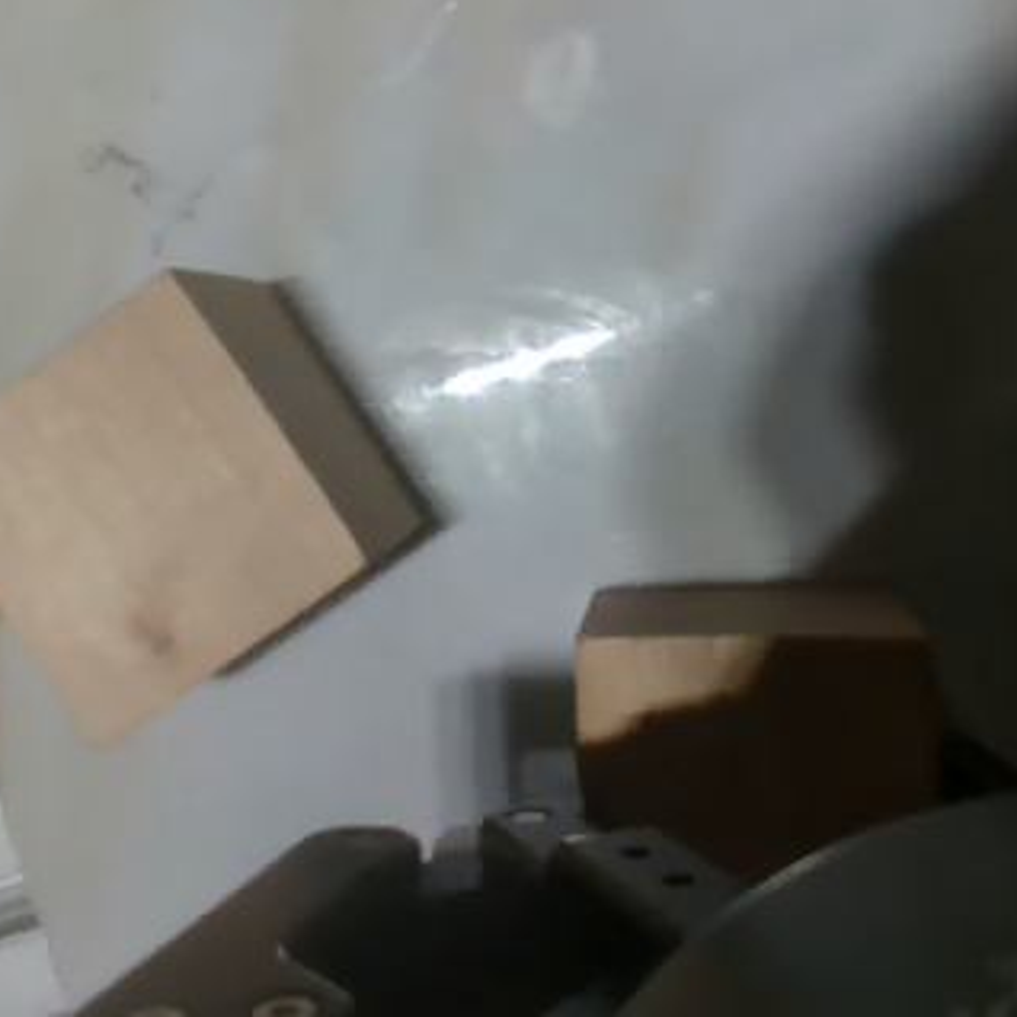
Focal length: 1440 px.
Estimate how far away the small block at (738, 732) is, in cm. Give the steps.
Actual span ~ 4.6 cm
Edges: (577, 732), (945, 732)
Span in the image = 945 - 577 = 368 px
Depth = focal length * actual span / span in the image = 1440 * 4.6 / 368 = 18.0 cm
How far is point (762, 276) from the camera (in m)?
0.239
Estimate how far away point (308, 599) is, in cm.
20.0
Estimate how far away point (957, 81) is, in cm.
23.3
